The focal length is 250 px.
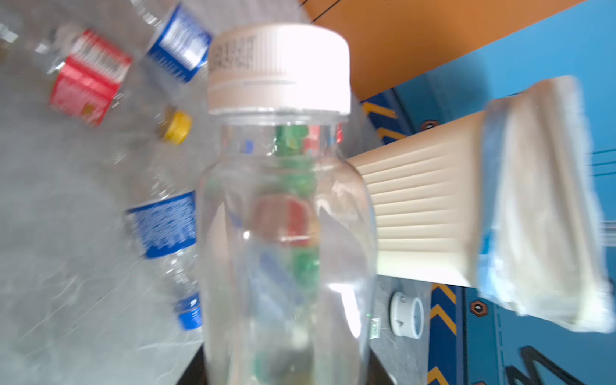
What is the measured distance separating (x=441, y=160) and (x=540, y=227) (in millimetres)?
116

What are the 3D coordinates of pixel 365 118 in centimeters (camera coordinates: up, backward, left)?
(16.9, -61.5, -13.5)

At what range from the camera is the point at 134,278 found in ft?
0.701

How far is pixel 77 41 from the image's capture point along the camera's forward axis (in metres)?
0.154

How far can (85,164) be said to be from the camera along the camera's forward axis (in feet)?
0.640

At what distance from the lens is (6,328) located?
0.153m

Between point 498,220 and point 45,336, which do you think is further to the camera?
point 498,220

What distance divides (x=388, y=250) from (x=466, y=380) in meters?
0.591

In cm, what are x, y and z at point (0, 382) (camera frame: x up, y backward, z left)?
(-12.0, -14.9, 20.7)

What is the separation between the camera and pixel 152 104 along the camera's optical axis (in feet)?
0.796

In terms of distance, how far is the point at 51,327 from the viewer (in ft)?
0.557

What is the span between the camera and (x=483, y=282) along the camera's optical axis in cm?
29.3

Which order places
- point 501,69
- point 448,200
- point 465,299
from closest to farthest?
point 448,200, point 501,69, point 465,299

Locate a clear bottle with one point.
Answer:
[286, 248]

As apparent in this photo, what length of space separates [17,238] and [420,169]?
0.417 metres

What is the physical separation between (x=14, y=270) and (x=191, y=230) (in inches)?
4.73

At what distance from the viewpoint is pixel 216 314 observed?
0.202ft

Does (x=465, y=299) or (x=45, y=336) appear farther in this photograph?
(x=465, y=299)
